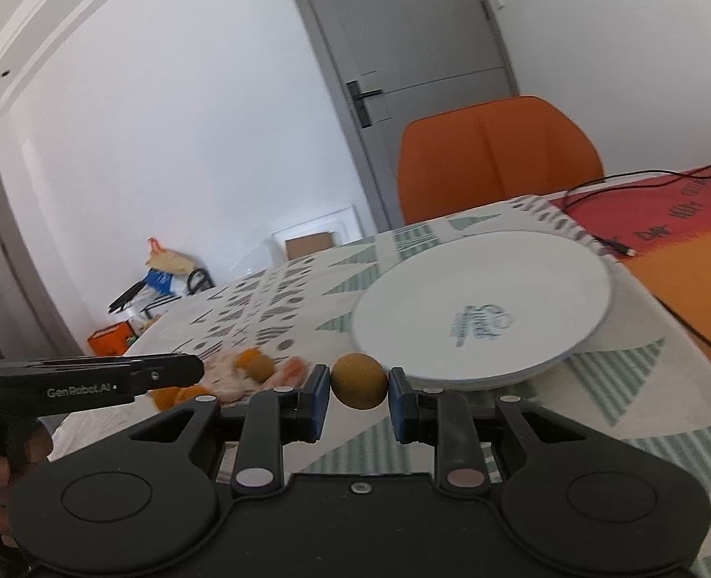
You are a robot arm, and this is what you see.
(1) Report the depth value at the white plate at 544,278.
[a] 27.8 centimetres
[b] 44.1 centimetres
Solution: a
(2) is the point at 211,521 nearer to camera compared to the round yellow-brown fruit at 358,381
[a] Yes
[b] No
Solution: a
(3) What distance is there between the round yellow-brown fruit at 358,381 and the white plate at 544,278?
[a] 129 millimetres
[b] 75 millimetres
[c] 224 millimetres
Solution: c
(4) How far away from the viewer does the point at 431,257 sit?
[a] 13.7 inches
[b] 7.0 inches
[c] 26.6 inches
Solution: a
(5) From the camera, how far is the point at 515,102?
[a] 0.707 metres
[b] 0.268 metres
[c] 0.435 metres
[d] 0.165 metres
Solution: a
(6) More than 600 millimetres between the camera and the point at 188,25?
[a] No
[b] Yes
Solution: b
